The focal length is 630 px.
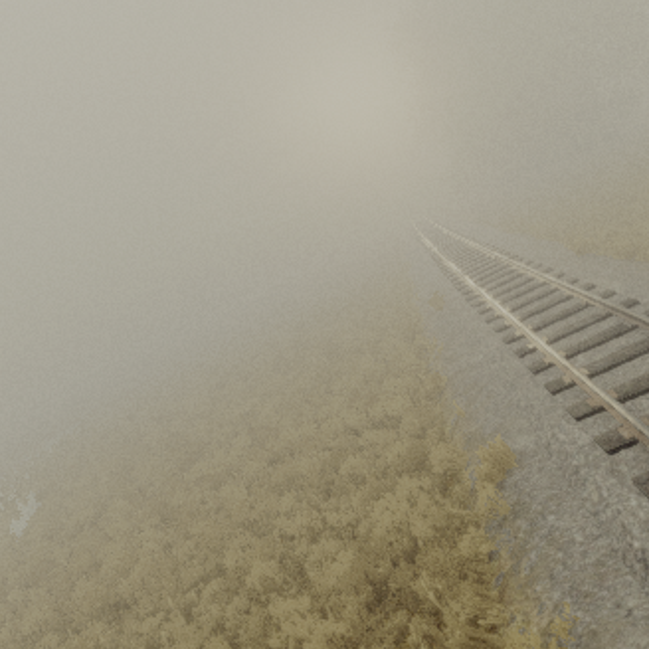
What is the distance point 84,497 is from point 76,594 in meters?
9.00

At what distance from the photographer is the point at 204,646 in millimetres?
9842

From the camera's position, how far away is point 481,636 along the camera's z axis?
7.27 metres

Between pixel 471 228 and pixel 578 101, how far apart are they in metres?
17.5

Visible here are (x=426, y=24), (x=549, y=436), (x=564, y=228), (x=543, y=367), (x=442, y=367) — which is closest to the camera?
(x=549, y=436)

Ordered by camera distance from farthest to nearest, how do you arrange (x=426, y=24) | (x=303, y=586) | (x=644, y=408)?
(x=426, y=24) → (x=303, y=586) → (x=644, y=408)

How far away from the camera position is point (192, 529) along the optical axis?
45.2 ft

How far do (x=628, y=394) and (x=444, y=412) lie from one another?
4.84 metres

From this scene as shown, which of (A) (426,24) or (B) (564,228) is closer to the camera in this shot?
(B) (564,228)

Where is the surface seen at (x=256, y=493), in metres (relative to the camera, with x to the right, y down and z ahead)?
(-1.43, 3.25, 13.58)

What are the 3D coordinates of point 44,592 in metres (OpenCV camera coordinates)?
(-6.42, 5.89, 15.38)

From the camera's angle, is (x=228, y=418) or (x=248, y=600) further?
(x=228, y=418)

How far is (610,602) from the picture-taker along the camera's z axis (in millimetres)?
6454

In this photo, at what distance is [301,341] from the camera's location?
31771mm

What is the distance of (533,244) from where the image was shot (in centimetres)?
2514

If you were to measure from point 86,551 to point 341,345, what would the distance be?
12486 mm

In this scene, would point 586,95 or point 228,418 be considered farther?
point 586,95

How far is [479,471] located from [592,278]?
850cm
